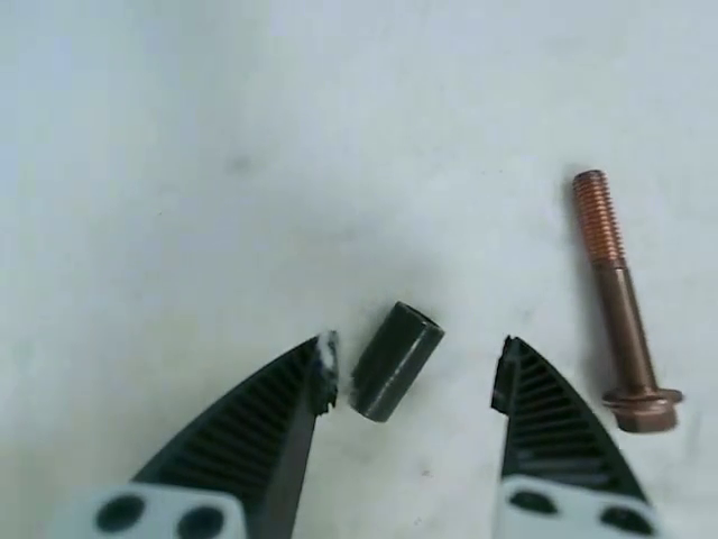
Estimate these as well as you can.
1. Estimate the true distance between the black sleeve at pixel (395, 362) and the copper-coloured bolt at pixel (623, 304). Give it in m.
0.072 metres
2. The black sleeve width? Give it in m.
0.019 metres
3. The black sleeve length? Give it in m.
0.038 metres
